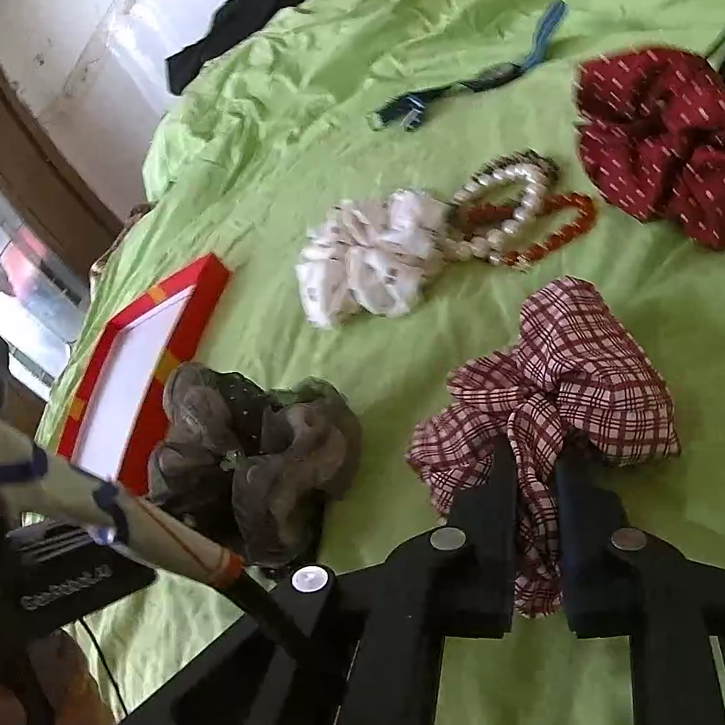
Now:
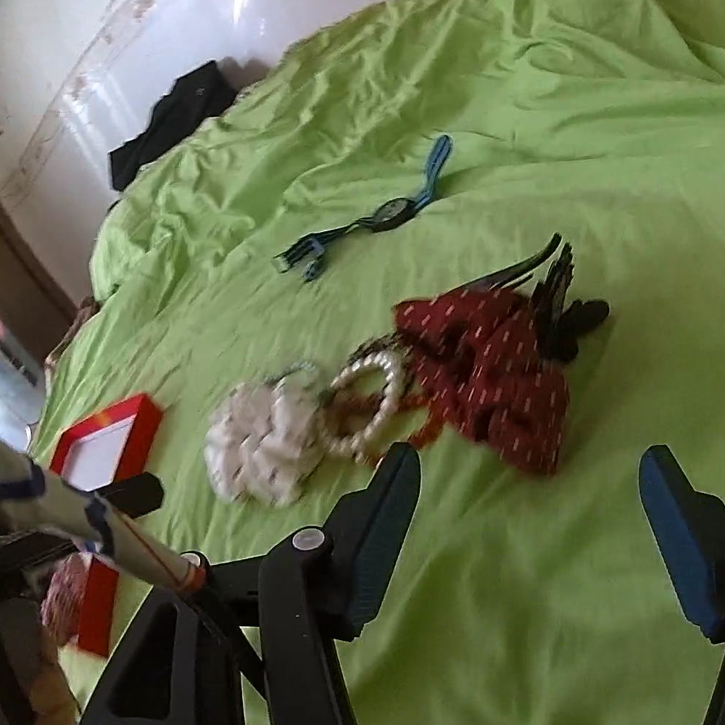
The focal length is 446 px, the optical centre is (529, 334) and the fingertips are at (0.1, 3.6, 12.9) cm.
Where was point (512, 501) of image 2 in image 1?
[695, 266]
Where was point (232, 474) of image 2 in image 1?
[332, 288]
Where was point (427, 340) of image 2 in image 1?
[614, 100]
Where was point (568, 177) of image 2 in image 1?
[686, 39]
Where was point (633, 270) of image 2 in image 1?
out of view
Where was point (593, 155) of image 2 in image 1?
[706, 25]
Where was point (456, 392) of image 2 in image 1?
[636, 156]
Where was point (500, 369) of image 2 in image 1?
[697, 120]
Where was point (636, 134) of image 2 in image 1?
out of view
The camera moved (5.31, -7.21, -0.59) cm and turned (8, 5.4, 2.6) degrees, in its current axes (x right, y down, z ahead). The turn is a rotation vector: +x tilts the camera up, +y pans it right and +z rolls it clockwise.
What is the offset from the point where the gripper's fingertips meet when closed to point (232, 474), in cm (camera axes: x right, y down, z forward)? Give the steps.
Match in image 1: (332, 288)
Lens distortion: too large to triangulate
Depth by eye ≈ 20.9 cm
Right of the camera ≈ -17.4 cm
Down from the camera ≈ 8.2 cm
Offset = (right, down, depth) - fingertips = (-17.4, 8.2, 20.9) - (0.1, 3.6, 12.9) = (-17.5, 4.6, 8.0) cm
Would the fingertips close on that exact spot? no
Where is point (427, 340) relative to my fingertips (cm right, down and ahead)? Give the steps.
Match in image 1: (614, 100)
Lens distortion: too large to triangulate
Depth by eye ≈ 16.5 cm
Right of the camera = (x - centre x) · depth / focal length = (427 - 529) · 16.5 / 446 = -3.8 cm
Down from the camera = (y - centre y) · depth / focal length = (340 - 334) · 16.5 / 446 = 0.2 cm
Offset = (right, down, depth) - fingertips = (-3.8, 0.2, 16.5) - (0.1, 3.6, 12.9) = (-3.9, -3.4, 3.6) cm
Would the fingertips close on that exact spot? no
